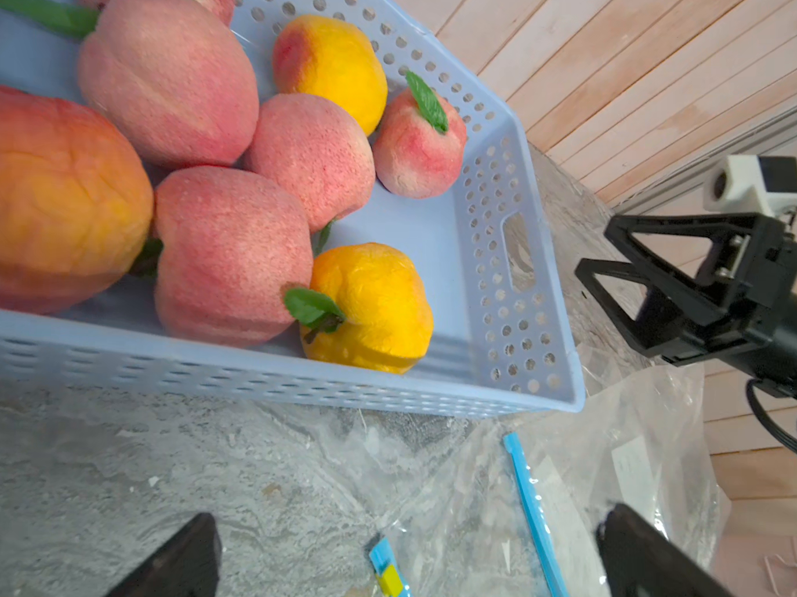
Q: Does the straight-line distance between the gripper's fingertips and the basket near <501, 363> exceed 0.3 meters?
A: no
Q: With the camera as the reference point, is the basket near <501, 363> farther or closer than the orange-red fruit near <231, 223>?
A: farther
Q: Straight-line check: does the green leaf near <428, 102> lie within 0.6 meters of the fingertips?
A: yes
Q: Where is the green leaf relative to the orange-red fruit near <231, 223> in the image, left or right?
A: right
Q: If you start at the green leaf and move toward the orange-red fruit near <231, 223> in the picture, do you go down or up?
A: down
